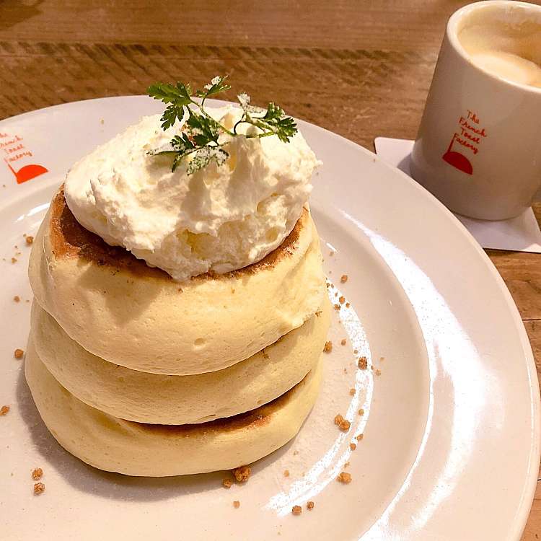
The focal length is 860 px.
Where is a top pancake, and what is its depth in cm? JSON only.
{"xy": [167, 305], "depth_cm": 28.9}
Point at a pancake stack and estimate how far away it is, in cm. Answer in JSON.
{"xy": [172, 353], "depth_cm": 28.9}
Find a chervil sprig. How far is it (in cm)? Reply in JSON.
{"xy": [207, 126], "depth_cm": 27.7}
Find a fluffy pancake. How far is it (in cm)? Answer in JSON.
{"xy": [166, 439], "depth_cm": 31.8}
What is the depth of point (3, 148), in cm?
40.9
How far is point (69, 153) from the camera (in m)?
0.420
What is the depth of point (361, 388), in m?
0.368
